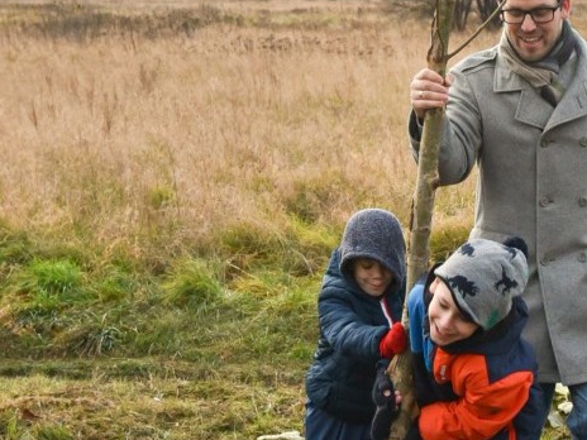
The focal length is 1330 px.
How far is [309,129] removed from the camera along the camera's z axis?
10.7 metres

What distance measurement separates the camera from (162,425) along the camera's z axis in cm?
545

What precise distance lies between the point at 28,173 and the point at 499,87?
238 inches

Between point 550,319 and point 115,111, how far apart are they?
8.45 m

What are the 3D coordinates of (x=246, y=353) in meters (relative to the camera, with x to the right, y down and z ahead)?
(-0.22, 0.63, 6.37)

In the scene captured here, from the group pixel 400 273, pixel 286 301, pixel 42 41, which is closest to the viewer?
pixel 400 273

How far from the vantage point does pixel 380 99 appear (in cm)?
1233

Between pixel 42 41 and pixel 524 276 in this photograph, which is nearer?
pixel 524 276

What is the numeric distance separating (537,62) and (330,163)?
5976 millimetres

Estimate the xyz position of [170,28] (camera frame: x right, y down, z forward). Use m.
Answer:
(-1.87, -2.94, 20.66)

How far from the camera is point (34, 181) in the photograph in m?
8.78

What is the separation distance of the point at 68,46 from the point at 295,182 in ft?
29.1

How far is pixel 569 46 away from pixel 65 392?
10.2 feet

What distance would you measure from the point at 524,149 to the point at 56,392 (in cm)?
296

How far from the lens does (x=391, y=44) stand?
56.8ft

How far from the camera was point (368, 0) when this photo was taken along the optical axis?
36.9 m

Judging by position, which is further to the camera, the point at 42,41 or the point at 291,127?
the point at 42,41

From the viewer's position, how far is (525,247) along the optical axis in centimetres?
321

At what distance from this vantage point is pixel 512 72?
11.2 ft

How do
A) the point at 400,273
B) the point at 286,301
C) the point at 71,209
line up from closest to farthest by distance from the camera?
the point at 400,273 → the point at 286,301 → the point at 71,209

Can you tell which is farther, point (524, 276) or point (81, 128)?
point (81, 128)

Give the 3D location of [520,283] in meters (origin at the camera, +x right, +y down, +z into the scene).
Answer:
(0.52, 0.15, 3.00)

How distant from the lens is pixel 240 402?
5669 mm
